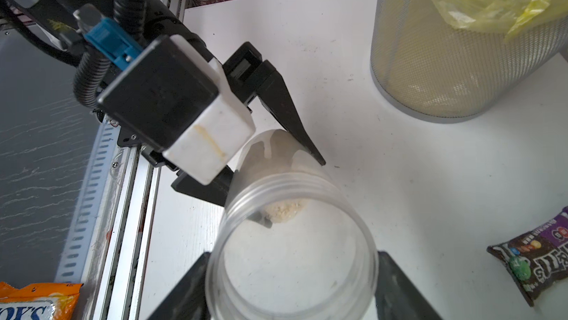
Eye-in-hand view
Q: how far forward along the gripper's axis is the purple candy packet near (552, 253) relative to the finger tips
Use centimetres. Roughly is fine.
A: About 12 centimetres.
Q: From the jaws, how far left or right is the yellow bag near (476, 7), in centimetres? Roughly is fine.
A: Right 15 centimetres.
Q: How much does the wrist need to advance for the fingertips to be even with the yellow bag near (476, 7), in centimetres? Roughly is fine.
A: About 16 centimetres.
